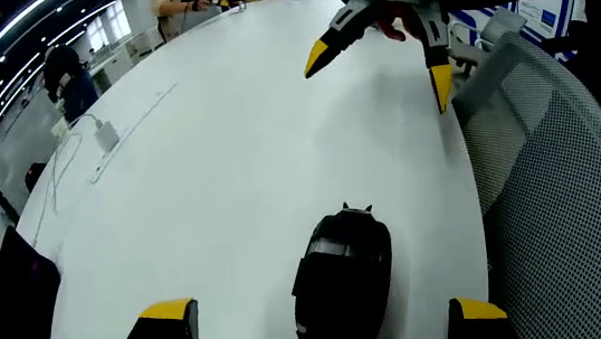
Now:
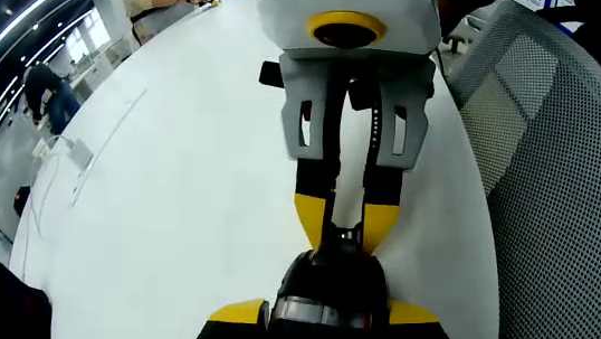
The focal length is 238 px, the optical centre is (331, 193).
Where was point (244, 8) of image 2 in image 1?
[272, 15]
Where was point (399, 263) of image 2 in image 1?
[400, 251]
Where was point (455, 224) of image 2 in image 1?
[451, 224]
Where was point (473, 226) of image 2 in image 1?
[467, 227]
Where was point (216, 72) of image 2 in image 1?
[246, 74]
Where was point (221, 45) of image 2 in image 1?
[251, 49]
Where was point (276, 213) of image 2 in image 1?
[298, 201]
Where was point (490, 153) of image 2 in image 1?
[489, 168]
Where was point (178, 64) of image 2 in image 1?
[207, 62]
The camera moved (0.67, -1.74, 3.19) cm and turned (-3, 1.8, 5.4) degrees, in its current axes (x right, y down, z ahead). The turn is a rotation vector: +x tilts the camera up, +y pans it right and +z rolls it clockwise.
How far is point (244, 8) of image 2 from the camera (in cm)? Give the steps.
In image 1: (272, 15)
Lens distortion: too large to triangulate
Depth by eye ≈ 67.6 cm
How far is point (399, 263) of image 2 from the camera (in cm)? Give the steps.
In image 1: (400, 251)
Lens distortion: small
With the camera's turn undone = (400, 251) rotated by (3, -1.8, -5.4) degrees = (396, 231)
Shift in y = 231 - 263 = -32 px
Pixels from centre = 231 - 193 = 38 px
Depth = (focal length * move down - pixels from centre * move ahead) / shift = (238 * (-1.74) - 38 * 3.19) / (-32) = (-414.12 - 121.22) / (-32) = -535.34 / (-32) = 16.7 cm
